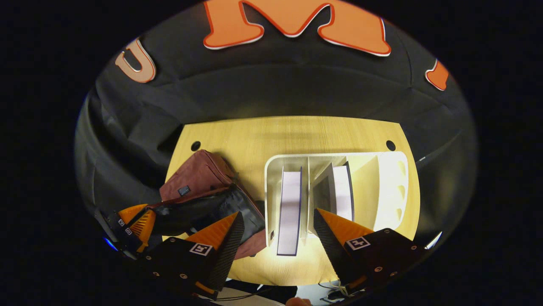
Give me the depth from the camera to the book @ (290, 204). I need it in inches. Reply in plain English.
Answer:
The distance from the camera to the book @ (290, 204) is 7in.
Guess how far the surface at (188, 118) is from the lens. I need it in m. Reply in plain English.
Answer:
From where the picture was taken, the surface at (188, 118) is about 0.48m away.
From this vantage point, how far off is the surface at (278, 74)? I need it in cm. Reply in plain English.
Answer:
The camera is separated from the surface at (278, 74) by 26cm.
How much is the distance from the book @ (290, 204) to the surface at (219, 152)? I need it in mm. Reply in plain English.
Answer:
The actual distance between the book @ (290, 204) and the surface at (219, 152) is close to 412mm.
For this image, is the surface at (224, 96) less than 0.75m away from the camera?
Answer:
Yes
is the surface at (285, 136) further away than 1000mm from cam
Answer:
No
